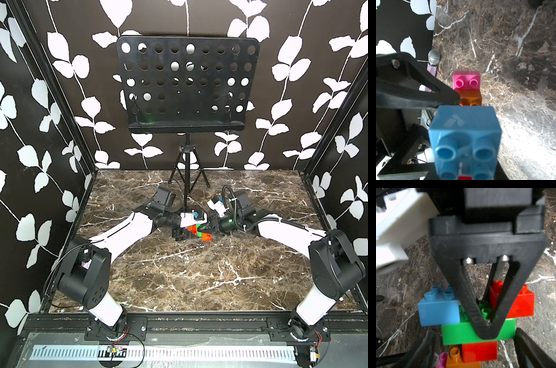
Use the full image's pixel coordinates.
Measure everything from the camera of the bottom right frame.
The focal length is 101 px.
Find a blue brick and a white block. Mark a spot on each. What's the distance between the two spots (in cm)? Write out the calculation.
Blue brick: at (439, 312), depth: about 8.0 cm
White block: at (378, 239), depth: about 6.9 cm
Offset across the image: about 6.3 cm
Depth offset = 8.0 - 6.9 = 1.1 cm
Distance = sqrt(offset across the image^2 + depth offset^2) = sqrt(6.3^2 + 1.1^2) = 6.4 cm
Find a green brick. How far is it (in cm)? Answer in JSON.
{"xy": [459, 334], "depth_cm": 8.5}
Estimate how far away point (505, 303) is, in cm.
7.2
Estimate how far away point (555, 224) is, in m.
0.27
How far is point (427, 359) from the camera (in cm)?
8.0
